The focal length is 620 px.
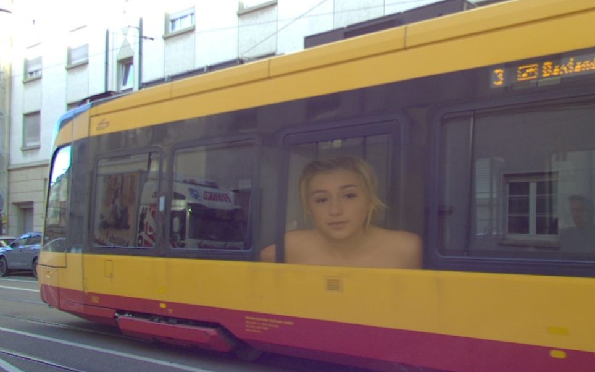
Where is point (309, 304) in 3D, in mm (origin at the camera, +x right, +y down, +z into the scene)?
(115, 1094, 5810)

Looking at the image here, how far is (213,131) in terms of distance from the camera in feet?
22.6

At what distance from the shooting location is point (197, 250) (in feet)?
23.1

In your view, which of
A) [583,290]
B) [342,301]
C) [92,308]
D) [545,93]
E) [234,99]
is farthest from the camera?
[92,308]

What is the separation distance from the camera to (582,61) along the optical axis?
14.4ft

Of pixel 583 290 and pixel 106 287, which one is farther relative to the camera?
pixel 106 287

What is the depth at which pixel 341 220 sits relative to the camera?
19.1ft

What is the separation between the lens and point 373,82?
18.2 feet

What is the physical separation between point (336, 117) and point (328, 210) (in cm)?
86

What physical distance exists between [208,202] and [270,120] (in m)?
1.30

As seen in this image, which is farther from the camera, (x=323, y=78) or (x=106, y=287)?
(x=106, y=287)

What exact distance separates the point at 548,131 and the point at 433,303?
2.80 meters

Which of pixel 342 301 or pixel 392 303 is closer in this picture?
pixel 392 303

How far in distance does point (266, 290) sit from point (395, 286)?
156 cm

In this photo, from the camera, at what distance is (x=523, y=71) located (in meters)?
4.62

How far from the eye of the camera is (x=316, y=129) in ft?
19.5

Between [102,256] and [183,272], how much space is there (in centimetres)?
168

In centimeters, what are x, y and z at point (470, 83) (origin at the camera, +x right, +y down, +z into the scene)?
(138, -80, 491)

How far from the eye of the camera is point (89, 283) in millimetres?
8586

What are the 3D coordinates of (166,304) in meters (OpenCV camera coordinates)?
(-1.54, 1.37, 7.33)

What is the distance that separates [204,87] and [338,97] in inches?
79.3

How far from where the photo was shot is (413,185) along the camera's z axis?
786 centimetres

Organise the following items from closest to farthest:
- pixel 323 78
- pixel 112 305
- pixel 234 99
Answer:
pixel 323 78 < pixel 234 99 < pixel 112 305
